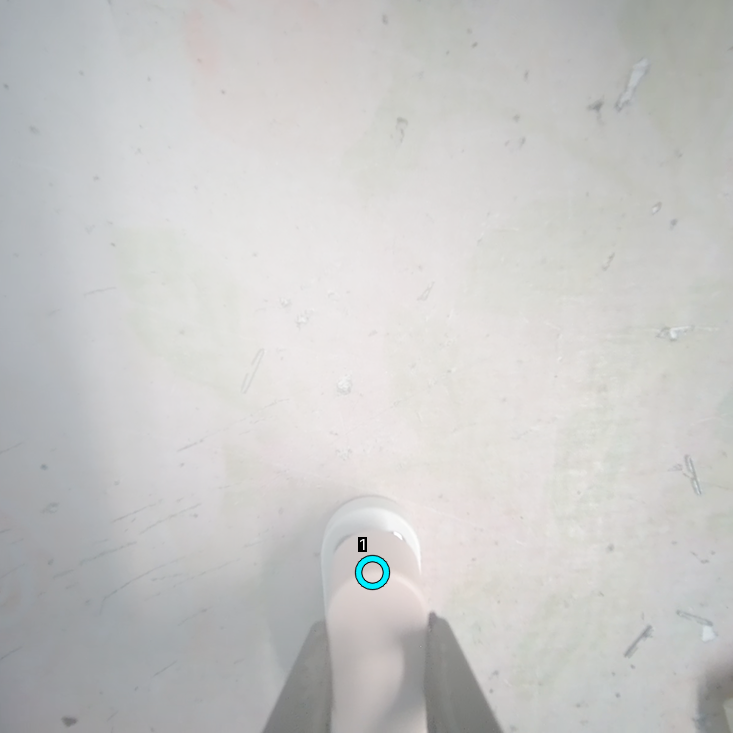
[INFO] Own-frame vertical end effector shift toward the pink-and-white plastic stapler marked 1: up
